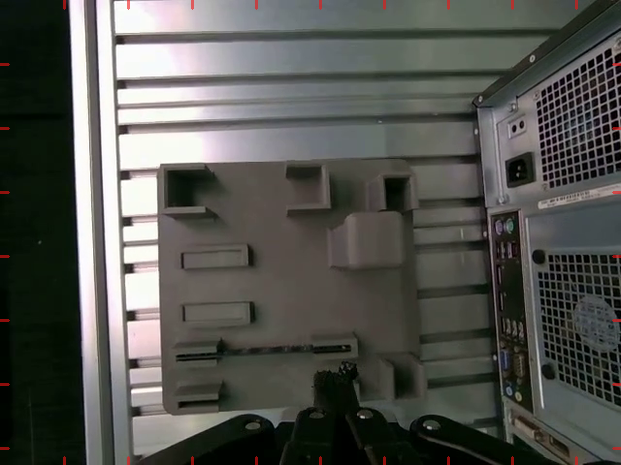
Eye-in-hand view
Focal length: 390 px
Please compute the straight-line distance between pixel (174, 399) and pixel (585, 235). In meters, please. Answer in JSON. {"estimate_m": 0.303}
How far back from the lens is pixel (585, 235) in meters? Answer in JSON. {"estimate_m": 0.230}
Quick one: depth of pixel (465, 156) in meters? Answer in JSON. {"estimate_m": 0.351}
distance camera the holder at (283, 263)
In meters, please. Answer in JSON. {"estimate_m": 0.323}
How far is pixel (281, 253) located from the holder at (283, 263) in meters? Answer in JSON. {"estimate_m": 0.008}
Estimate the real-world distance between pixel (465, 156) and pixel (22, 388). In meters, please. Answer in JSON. {"estimate_m": 1.274}
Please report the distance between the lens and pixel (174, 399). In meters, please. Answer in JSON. {"estimate_m": 0.291}
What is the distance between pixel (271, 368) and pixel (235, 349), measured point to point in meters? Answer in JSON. {"estimate_m": 0.034}
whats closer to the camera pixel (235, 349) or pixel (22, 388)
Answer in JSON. {"estimate": "pixel (235, 349)"}
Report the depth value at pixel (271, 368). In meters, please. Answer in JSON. {"estimate_m": 0.319}
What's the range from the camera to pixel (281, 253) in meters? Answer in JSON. {"estimate_m": 0.323}
